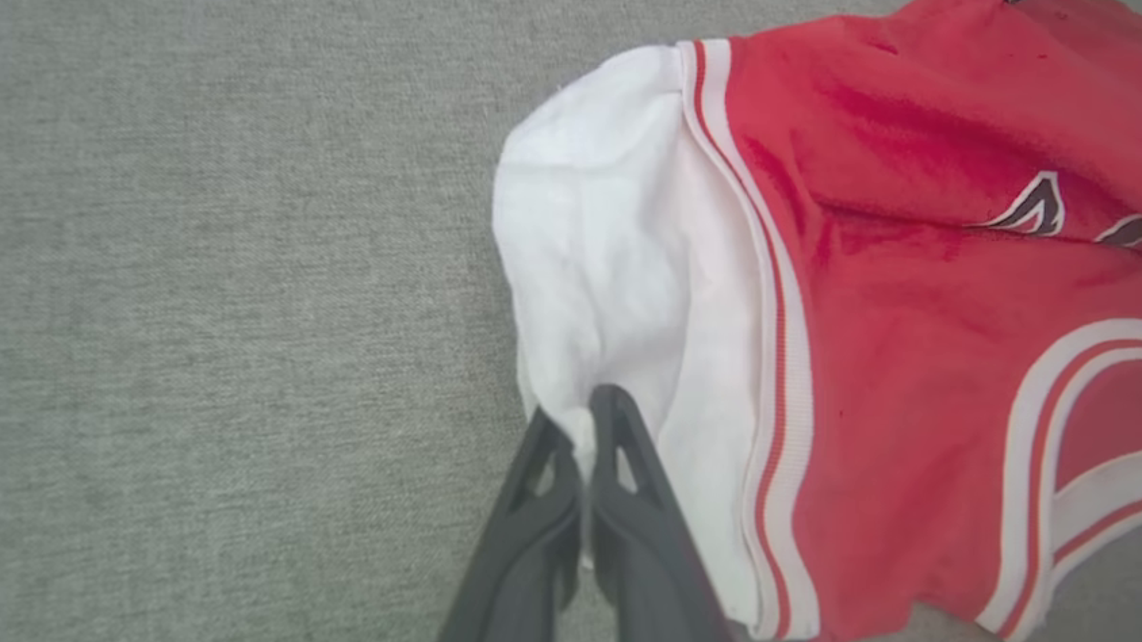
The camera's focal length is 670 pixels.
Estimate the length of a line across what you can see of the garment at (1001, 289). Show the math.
True span ≈ 20.0 cm
Edge pixels: (908, 6), (1088, 554)
Span in the image = √((1088 − 908)² + (554 − 6)²) = 577 px
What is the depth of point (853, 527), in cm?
16.7
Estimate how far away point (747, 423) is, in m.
0.164
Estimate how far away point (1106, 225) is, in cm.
22.2
